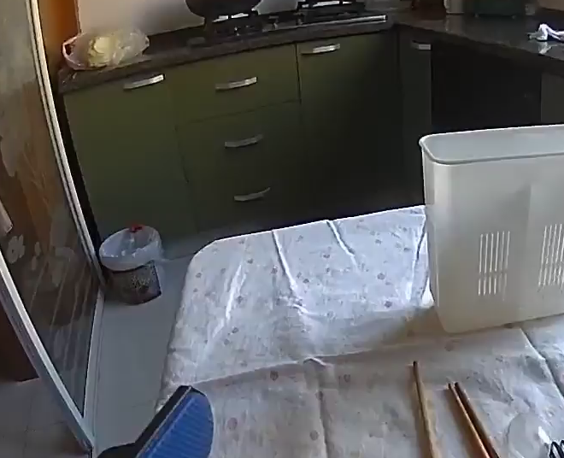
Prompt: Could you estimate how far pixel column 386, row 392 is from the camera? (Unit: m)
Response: 0.381 m

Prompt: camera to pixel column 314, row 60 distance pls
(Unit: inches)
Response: 74.8 in

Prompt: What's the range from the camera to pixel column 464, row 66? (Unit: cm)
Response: 147.0 cm

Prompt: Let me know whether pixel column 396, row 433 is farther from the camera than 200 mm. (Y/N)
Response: Y

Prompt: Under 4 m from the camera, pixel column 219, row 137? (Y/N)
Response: Y

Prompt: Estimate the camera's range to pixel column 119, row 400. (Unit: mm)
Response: 1471 mm

